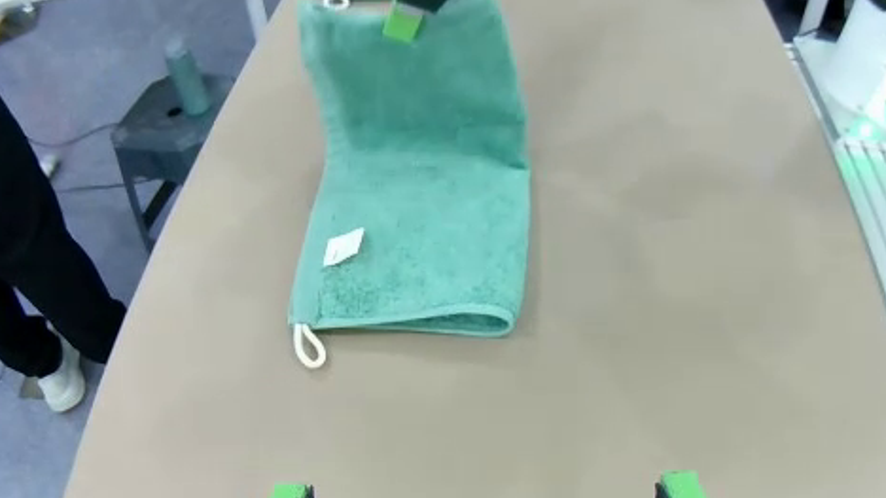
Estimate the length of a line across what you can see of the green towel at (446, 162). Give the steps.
Real span ≈ 17.1 cm
Opposite edges: (326, 162), (527, 162)
Span in the image = 527 − 326 = 201 px
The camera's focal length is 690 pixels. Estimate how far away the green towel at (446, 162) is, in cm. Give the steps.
Distance = focal length × real span / span in the image = 690 × 17.1 / 201 = 58.7 cm
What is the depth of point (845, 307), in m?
0.487
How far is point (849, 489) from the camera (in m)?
0.404
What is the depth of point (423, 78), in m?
0.500
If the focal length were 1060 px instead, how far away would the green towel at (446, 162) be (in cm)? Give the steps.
Distance = focal length × real span / span in the image = 1060 × 17.1 / 201 = 90.2 cm
